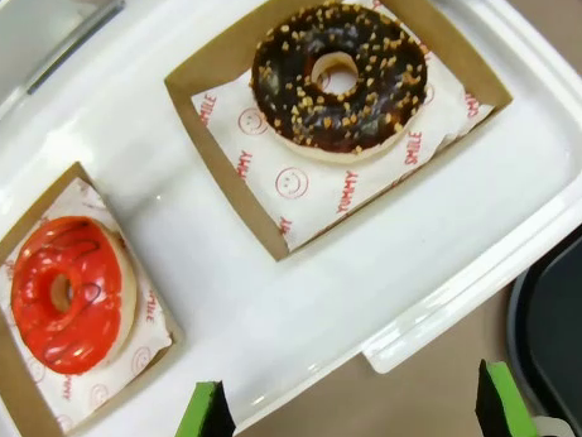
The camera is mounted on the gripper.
Query: Give a pixel on a red donut, and its distance along the optical axis in mm.
Result: (x=67, y=293), 247 mm
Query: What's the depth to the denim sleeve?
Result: I can't tell, because I don't see any denim sleeve.
Query: is the camera less than 600 mm away from the spot at (x=581, y=19)
True or false?
Result: true
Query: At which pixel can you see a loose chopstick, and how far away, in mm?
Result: I can't see the loose chopstick here.
